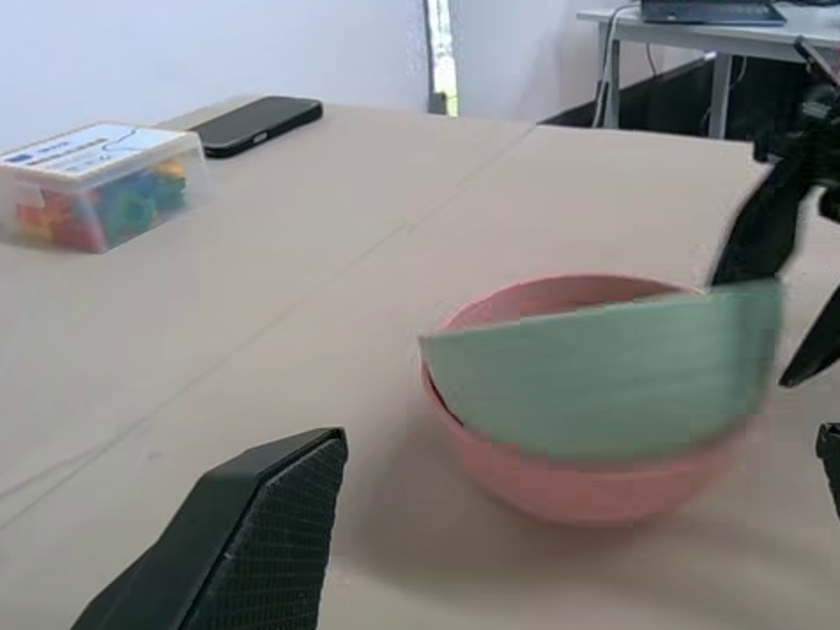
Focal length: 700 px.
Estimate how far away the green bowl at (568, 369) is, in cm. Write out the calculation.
Real size: about 11.6 cm
Opposite edges: (428, 369), (770, 369)
Size in the image = 770 - 428 = 342 px
Distance from the camera = focal length * real size / size in the image = 700 * 11.6 / 342 = 23.7 cm
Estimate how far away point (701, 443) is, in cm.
23.4
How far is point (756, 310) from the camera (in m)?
0.22
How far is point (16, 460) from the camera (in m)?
0.32
